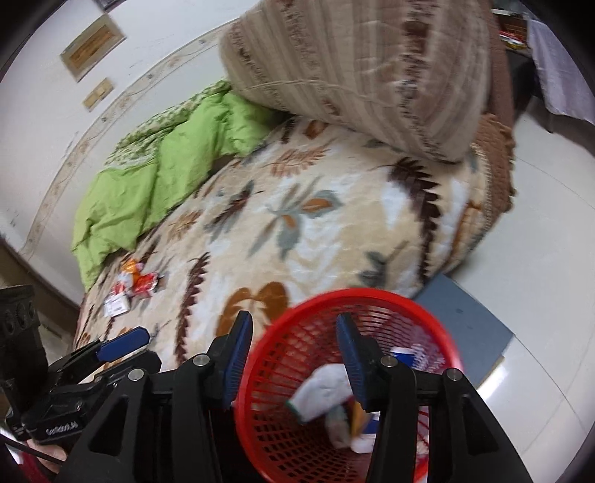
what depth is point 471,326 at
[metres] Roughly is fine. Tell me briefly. Close to 0.26 metres.
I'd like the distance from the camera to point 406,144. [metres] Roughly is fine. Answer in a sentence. I'd say 0.27 metres.
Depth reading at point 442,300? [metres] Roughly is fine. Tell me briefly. Around 0.31 metres.
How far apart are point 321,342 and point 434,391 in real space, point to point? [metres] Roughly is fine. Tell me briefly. ~0.20 metres
